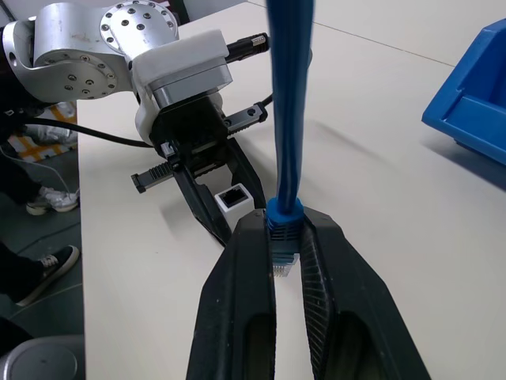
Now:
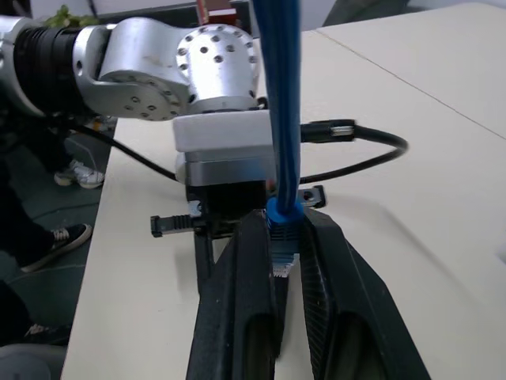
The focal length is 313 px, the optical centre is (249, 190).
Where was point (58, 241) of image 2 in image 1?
[48, 267]
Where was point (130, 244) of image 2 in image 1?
[118, 212]
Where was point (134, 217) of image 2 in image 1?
[116, 191]
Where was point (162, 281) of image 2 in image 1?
[153, 232]
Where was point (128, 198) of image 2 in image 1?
[106, 178]
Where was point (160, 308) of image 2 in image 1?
[157, 251]
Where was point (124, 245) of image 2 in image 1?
[112, 215]
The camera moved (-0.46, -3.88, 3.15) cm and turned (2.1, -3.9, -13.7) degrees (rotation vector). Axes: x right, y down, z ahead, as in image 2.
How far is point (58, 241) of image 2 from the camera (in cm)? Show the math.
Same point in image 1: (48, 267)
Lens distortion: small
Without the rotation = (48, 267) rotated by (-2.1, 3.9, 13.7) degrees = (62, 230)
Parallax in y = 230 - 241 = -11 px
Pixels from centre = 230 - 190 = 40 px
Depth = (focal length · move down - pixels from centre · move ahead) / parallax = (313 · (-3.88) - 40 · 3.15) / (-11) = (-1214.44 - 126) / (-11) = -1340.44 / (-11) = 121.9 cm
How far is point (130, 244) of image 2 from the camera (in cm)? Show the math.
Same point in image 1: (118, 212)
Lens distortion: small
Without the rotation = (118, 212) rotated by (-2.1, 3.9, 13.7) degrees = (139, 194)
Parallax in y = 194 - 244 = -50 px
Pixels from centre = 194 - 190 = 4 px
Depth = (focal length · move down - pixels from centre · move ahead) / parallax = (313 · (-3.88) - 4 · 3.15) / (-50) = (-1214.44 - 12.6) / (-50) = -1227.04 / (-50) = 24.5 cm
